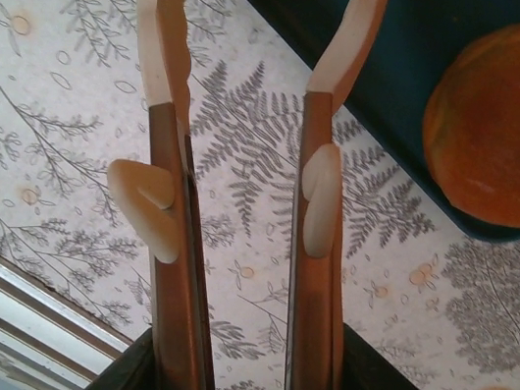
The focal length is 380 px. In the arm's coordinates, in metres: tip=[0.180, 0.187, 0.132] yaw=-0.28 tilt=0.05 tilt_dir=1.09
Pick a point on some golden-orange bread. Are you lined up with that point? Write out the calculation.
Golden-orange bread: at (487, 122)
Spot straight below the gripper: (241, 180)
Error right in the picture ≈ 0.100 m
Error up in the picture ≈ 0.038 m
Picture right, in the arm's axes = (cos(yaw), sin(yaw)) = (cos(-0.28), sin(-0.28)) = (0.961, -0.276)
Picture up, in the arm's axes = (-sin(yaw), cos(yaw)) = (0.276, 0.961)
Move = error right × picture right + error up × picture up = 0.100 × (0.961, -0.276) + 0.038 × (0.276, 0.961) = (0.107, 0.009) m
Goal = tip + move = (0.180, 0.187) + (0.107, 0.009) = (0.287, 0.196) m
Length of the move = √(0.107² + 0.009²) = 0.107 m
Lined up (within 0.02 m)? 0.107 ≥ 0.02, so no
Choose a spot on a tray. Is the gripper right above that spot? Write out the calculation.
Tray: at (437, 14)
Spot straight below the gripper: (241, 180)
Error right in the picture ≈ 0.089 m
Error up in the picture ≈ 0.080 m
Picture right, in the arm's axes = (cos(yaw), sin(yaw)) = (cos(-0.28), sin(-0.28)) = (0.961, -0.276)
Picture up, in the arm's axes = (-sin(yaw), cos(yaw)) = (0.276, 0.961)
Move = error right × picture right + error up × picture up = 0.089 × (0.961, -0.276) + 0.080 × (0.276, 0.961) = (0.108, 0.052) m
Goal = tip + move = (0.180, 0.187) + (0.108, 0.052) = (0.288, 0.239) m
Length of the move = √(0.108² + 0.052²) = 0.120 m
Lined up (within 0.02 m)? 0.120 ≥ 0.02, so no
